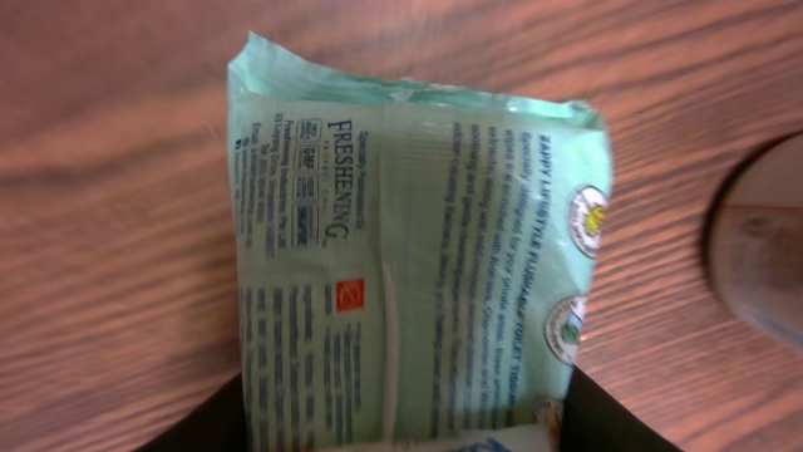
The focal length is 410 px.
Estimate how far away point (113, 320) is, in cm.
12.0
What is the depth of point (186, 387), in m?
0.127
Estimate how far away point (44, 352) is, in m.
0.121
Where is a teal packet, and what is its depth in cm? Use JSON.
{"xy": [422, 188], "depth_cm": 7.2}
